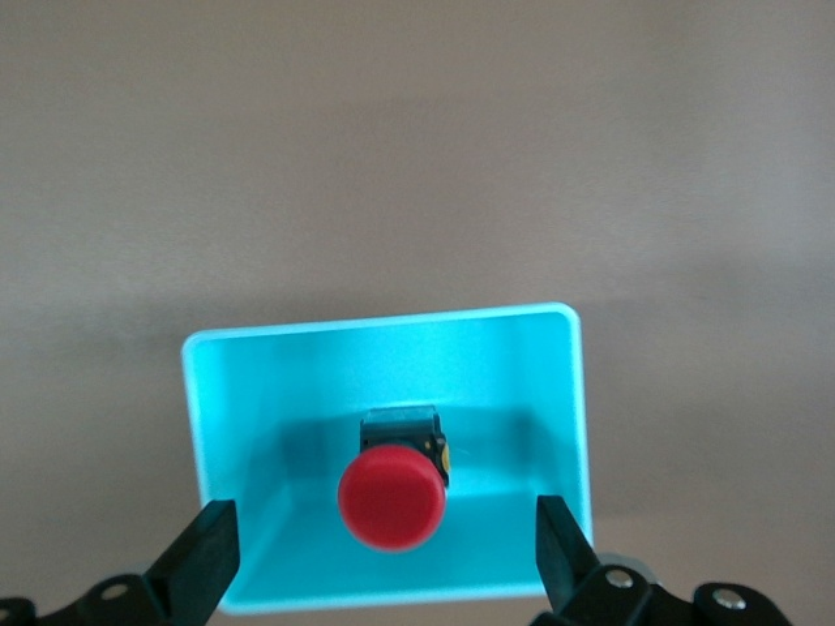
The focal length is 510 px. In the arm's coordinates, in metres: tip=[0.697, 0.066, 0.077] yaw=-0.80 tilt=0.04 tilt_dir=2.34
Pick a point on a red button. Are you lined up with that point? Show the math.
Red button: pixel (392, 497)
Where the gripper would land: (392, 499)
Error right in the image ~ 0.001 m
Error up in the image ~ 0.001 m
Image right, in the arm's axes = (cos(yaw), sin(yaw)) = (cos(-0.80), sin(-0.80)) = (0.697, -0.717)
Image up, in the arm's axes = (-sin(yaw), cos(yaw)) = (0.717, 0.697)
Move = error right * image right + error up * image up = 0.001 * (0.697, -0.717) + 0.001 * (0.717, 0.697) = (0.001, 0.000) m
Goal = tip + move = (0.697, 0.066) + (0.001, 0.000) = (0.698, 0.066) m
Distance to move = sqrt(0.001**2 + 0.000**2) = 0.001 m
Lined up (within 0.02 m)? 0.001 < 0.02, so yes
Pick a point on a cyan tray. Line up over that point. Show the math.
Cyan tray: pixel (236, 404)
Where the gripper would land: (392, 499)
Error right in the image ~ -0.069 m
Error up in the image ~ 0.022 m
Image right, in the arm's axes = (cos(yaw), sin(yaw)) = (cos(-0.80), sin(-0.80)) = (0.697, -0.717)
Image up, in the arm's axes = (-sin(yaw), cos(yaw)) = (0.717, 0.697)
Move = error right * image right + error up * image up = -0.069 * (0.697, -0.717) + 0.022 * (0.717, 0.697) = (-0.032, 0.065) m
Goal = tip + move = (0.697, 0.066) + (-0.032, 0.065) = (0.665, 0.131) m
Distance to move = sqrt((-0.032)**2 + 0.065**2) = 0.072 m
Lined up to begin with (within 0.02 m)? 0.072 >= 0.02, so no
